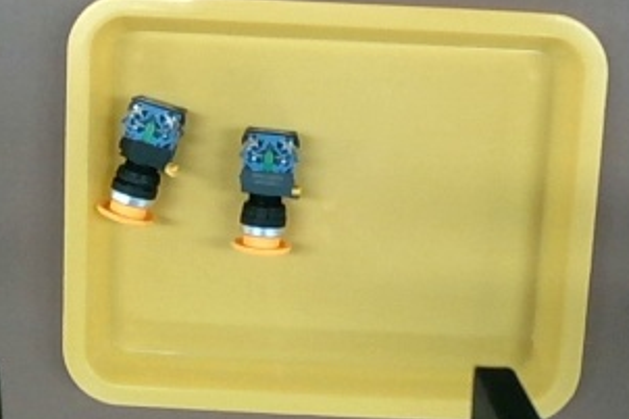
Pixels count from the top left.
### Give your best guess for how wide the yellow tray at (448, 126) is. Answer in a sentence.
The yellow tray at (448, 126) is roughly 32.8 cm across.

